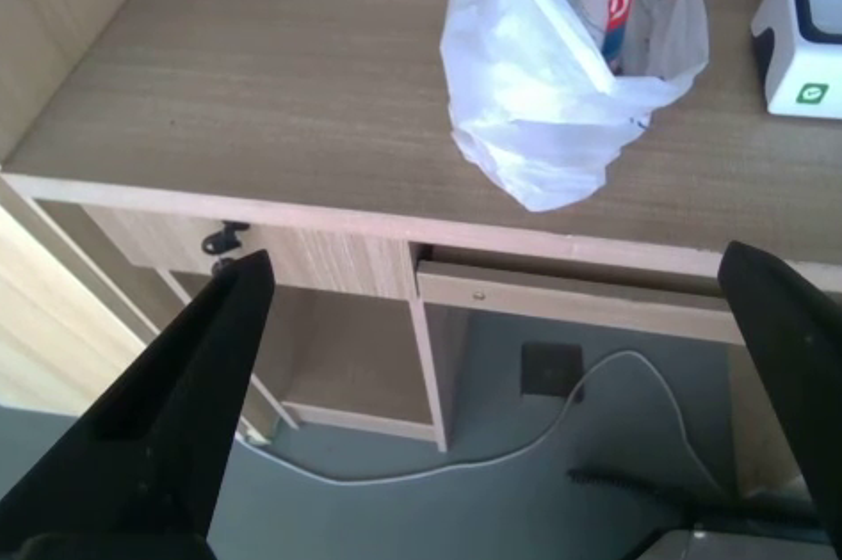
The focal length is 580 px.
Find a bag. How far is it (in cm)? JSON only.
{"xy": [549, 114], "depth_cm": 33.1}
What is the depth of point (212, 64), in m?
0.500
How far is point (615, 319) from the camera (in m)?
0.519
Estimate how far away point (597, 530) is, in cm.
95.1
